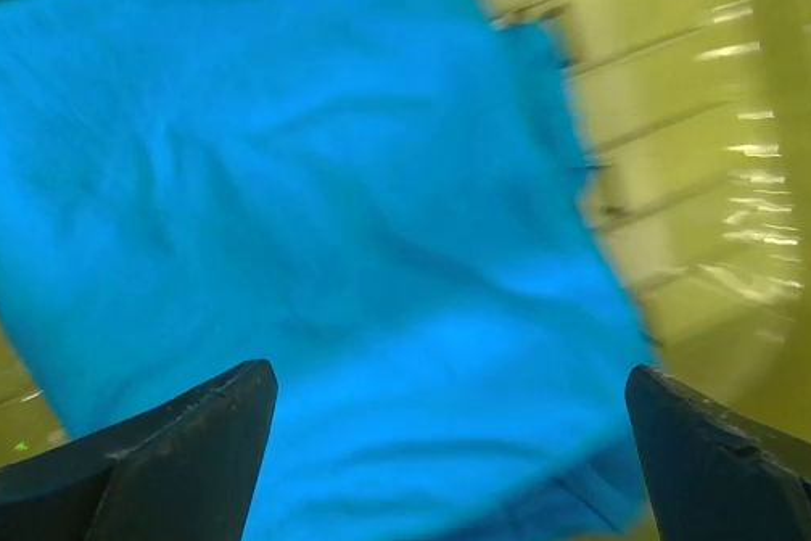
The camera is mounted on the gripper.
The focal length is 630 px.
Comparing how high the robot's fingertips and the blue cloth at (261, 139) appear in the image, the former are lower.
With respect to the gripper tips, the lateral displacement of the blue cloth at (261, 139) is 2.6 inches to the left.
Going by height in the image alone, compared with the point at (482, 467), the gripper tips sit higher.
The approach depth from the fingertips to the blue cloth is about 3.9 inches.
